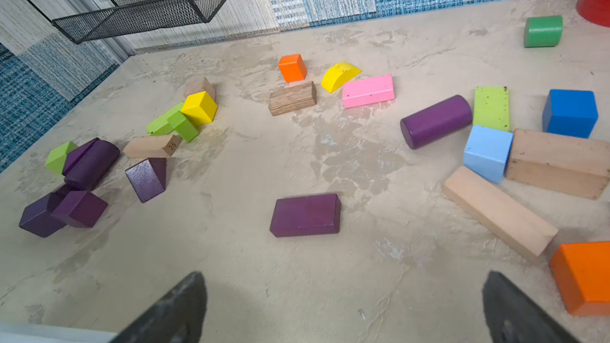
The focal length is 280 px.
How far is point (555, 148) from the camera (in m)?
0.21
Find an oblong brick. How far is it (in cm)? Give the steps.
Position in the image: (305, 215)
Edges: (272, 217), (340, 212)
Span in pixels = √((340 − 272)² + (217 − 212)²) = 68 px
Actual span ≈ 6.2 cm
Depth = focal length × actual span ÷ span in pixels = 280 × 6.2 ÷ 68 = 25.5 cm
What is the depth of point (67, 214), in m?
0.30
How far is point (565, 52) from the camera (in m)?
0.31
